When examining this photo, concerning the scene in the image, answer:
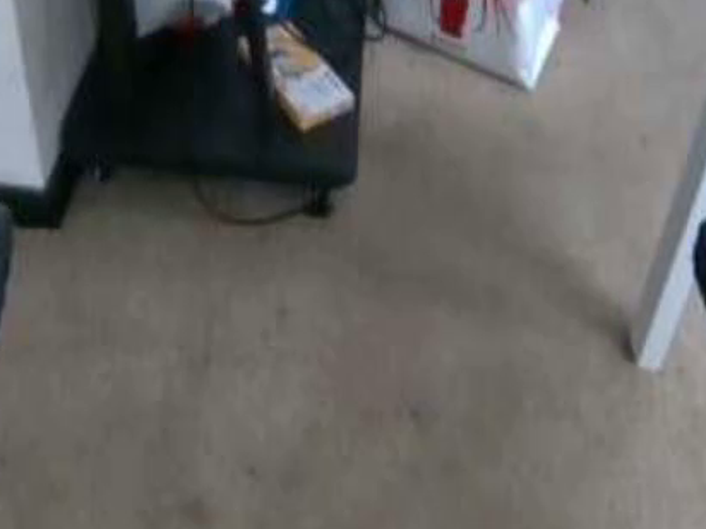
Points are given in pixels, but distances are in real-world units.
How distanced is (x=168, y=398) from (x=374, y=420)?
0.238m

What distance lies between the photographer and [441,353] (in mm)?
1040

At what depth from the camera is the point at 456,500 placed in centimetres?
91.9

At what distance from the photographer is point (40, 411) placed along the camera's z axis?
3.047 feet

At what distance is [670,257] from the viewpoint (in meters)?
0.974

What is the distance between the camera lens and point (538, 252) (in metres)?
1.162

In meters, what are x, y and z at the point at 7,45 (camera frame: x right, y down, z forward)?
(-0.421, -0.198, 0.963)

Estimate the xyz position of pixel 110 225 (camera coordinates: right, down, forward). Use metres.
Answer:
(-0.336, -0.039, 1.114)

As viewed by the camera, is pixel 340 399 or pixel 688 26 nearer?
pixel 340 399

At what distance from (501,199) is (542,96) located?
0.769ft

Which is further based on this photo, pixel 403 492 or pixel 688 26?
pixel 688 26

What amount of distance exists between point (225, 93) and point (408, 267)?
0.328m

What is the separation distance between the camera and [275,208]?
1.168m

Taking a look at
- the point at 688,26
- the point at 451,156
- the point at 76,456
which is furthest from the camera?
the point at 688,26

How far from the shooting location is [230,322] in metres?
1.036

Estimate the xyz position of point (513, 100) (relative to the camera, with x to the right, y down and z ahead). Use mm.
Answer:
(253, -200, 1376)

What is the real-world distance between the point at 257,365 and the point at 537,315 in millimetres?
361

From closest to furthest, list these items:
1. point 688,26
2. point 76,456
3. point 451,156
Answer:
point 76,456 → point 451,156 → point 688,26

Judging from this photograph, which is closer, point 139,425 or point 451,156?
point 139,425

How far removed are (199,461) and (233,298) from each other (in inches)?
7.66

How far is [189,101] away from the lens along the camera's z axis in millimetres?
1170

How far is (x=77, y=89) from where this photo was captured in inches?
45.67

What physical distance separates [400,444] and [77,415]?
0.366 meters
